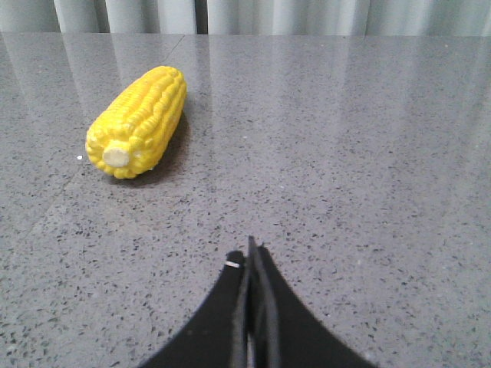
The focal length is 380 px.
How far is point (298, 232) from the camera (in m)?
0.220
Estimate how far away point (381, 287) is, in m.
0.186
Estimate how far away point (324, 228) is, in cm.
22.3
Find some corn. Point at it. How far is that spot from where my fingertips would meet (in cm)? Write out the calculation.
Where the fingertips would meet: at (252, 278), depth ~ 11.7 cm
Corn: at (140, 119), depth ~ 24.8 cm
Forward = object depth - fingertip depth = 24.8 - 11.7 = 13.1 cm
Right of the fingertips ~ -7.0 cm
Down from the fingertips ~ -6.8 cm
Straight-line distance = sqrt(forward**2 + right**2 + down**2) = sqrt(13.1**2 + (-7.0)**2 + (-6.8)**2) = 16.3 cm
